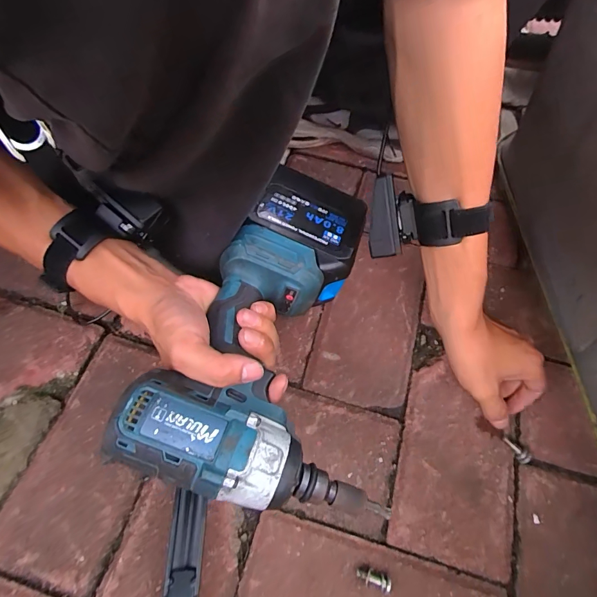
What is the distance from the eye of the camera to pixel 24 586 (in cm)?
32.9

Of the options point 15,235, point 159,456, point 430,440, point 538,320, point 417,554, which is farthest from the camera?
point 538,320

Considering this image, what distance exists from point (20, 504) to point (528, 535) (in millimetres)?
475

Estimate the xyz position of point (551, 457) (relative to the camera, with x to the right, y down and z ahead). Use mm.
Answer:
(258, 163, 394)

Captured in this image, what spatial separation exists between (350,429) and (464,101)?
1.011 ft

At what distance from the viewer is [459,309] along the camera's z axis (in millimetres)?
321

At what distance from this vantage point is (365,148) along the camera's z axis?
57.4 centimetres

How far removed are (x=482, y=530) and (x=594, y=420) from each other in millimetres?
143

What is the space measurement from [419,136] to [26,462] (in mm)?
458

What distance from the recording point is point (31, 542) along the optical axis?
0.344 metres

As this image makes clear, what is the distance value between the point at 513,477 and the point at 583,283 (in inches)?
7.85

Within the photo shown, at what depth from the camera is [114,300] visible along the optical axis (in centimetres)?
29.5

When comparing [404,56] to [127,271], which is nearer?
[404,56]

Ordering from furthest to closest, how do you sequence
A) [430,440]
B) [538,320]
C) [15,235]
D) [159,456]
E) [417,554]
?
[538,320] > [430,440] > [417,554] > [15,235] > [159,456]

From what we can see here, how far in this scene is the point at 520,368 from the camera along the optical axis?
1.116ft

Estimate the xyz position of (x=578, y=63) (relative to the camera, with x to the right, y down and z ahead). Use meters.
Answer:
(0.262, -0.220, 0.360)

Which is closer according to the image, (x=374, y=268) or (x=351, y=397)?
(x=351, y=397)

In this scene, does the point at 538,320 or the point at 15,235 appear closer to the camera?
the point at 15,235

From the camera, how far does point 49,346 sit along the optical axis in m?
0.426

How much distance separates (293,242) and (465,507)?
0.977ft

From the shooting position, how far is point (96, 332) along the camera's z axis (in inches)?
17.31

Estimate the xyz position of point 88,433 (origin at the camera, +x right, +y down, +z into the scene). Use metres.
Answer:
(-0.213, 0.136, 0.390)

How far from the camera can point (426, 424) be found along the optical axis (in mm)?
406
